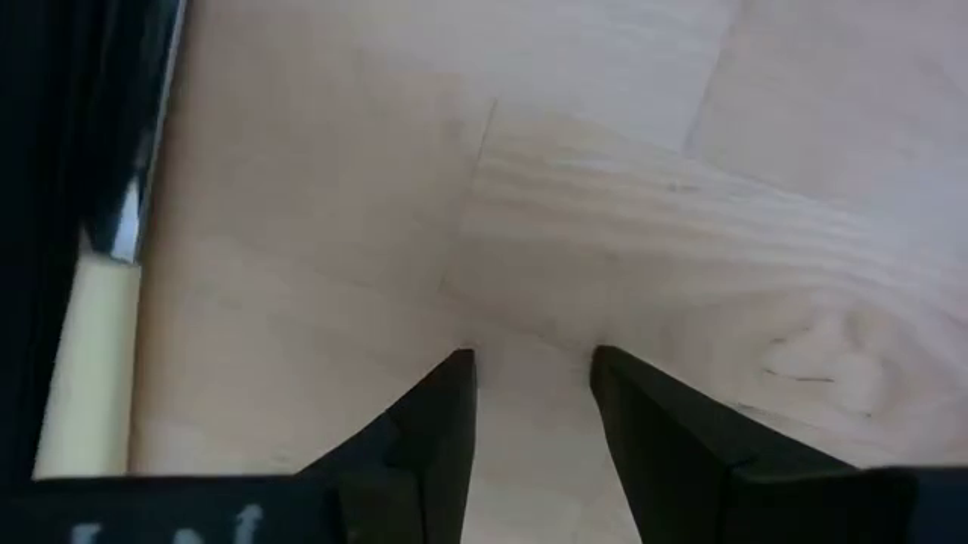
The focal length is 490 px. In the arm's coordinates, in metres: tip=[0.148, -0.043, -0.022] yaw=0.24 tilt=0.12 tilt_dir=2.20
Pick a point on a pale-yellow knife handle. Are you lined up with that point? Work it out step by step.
Pale-yellow knife handle: pixel (82, 451)
Spot straight below the gripper: (533, 362)
Gap right in the image ≈ -0.100 m
Gap up in the image ≈ -0.019 m
Image right, in the arm's axes = (cos(yaw), sin(yaw)) = (cos(0.24), sin(0.24)) = (0.971, 0.238)
Image up, in the arm's axes = (-sin(yaw), cos(yaw)) = (-0.238, 0.971)
Move = gap right × image right + gap up × image up = -0.100 × (0.971, 0.238) + (-0.019) × (-0.238, 0.971) = (-0.093, -0.042) m
New position = tip + move = (0.148, -0.043) + (-0.093, -0.042) = (0.055, -0.085) m
Length of the move = √((-0.093)² + (-0.042)²) = 0.102 m
Lined up (within 0.02 m)? 0.102 ≥ 0.02, so no
